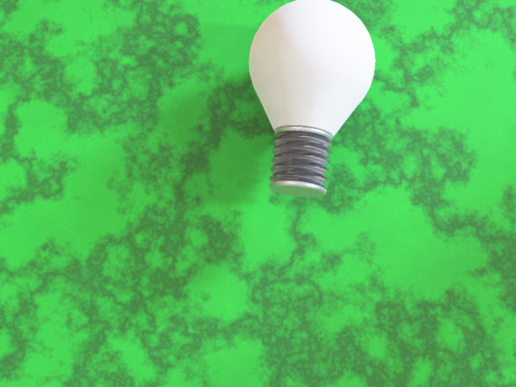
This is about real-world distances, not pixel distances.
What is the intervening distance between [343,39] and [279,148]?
53 millimetres

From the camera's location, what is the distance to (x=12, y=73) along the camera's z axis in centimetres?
36.7

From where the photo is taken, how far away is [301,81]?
0.314 meters

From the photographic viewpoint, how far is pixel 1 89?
0.365 m

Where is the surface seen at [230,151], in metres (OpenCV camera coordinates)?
(-0.013, -0.020, 0.359)

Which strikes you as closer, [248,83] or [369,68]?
[369,68]

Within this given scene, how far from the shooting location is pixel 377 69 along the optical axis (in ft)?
1.204

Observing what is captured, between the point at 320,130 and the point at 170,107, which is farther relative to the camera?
the point at 170,107

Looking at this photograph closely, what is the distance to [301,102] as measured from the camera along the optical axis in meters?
0.316

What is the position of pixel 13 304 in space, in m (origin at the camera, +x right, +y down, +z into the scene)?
(-0.112, 0.051, 0.346)

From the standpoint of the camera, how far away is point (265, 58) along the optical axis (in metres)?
0.319

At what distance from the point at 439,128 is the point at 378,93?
0.109 ft

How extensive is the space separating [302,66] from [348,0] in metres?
0.080

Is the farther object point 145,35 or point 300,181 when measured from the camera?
point 145,35

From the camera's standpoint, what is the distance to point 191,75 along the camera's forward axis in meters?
0.366

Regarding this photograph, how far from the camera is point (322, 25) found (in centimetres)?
31.3

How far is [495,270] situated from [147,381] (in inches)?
6.55

